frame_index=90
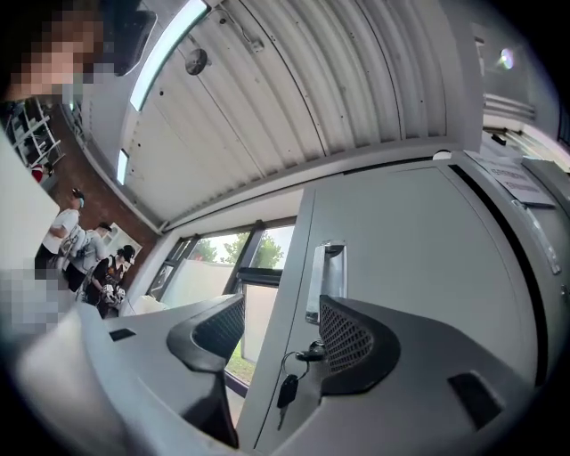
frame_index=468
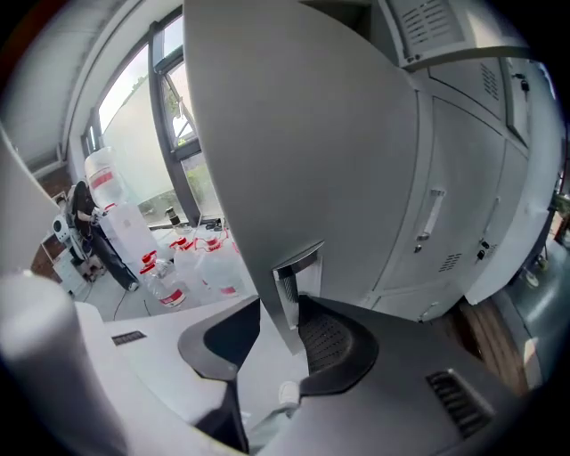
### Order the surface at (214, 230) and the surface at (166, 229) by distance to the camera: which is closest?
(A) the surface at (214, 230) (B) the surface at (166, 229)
(A)

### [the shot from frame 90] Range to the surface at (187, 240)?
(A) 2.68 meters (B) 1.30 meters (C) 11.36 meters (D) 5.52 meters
(A)

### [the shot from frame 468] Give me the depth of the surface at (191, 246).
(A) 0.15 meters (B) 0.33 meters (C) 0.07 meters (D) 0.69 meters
(D)

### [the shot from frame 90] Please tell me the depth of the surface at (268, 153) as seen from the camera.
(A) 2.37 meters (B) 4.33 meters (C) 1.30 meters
(C)

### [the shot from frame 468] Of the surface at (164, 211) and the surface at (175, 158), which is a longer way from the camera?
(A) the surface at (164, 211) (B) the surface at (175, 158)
(A)

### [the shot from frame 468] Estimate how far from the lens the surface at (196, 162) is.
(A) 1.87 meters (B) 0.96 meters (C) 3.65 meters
(B)

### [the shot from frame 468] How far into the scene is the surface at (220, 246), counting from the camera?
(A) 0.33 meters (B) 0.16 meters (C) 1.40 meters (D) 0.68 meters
(D)

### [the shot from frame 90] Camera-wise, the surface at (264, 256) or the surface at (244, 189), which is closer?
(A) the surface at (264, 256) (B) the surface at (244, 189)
(A)

